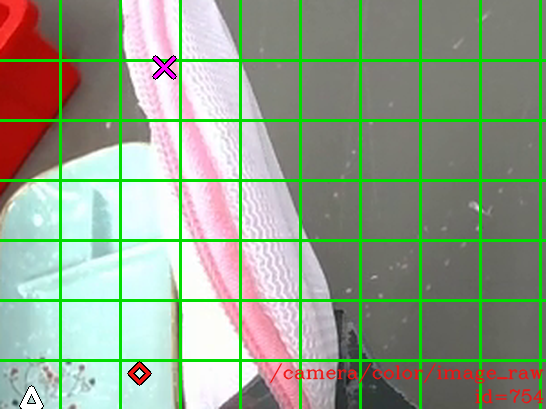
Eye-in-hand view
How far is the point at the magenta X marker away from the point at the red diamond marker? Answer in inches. ~13.3 inches
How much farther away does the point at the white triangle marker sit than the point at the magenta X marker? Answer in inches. ~13.2 inches
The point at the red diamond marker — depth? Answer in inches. ~16.0 inches
